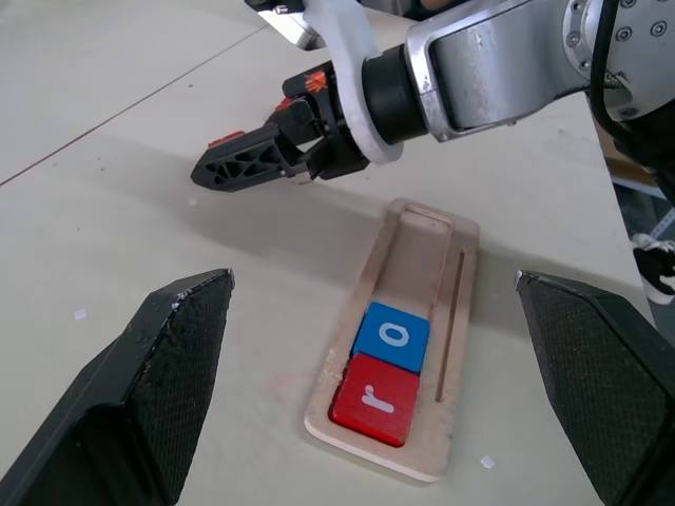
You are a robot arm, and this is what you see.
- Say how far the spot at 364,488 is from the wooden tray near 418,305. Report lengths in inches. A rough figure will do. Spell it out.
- four inches
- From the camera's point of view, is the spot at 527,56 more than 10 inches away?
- no
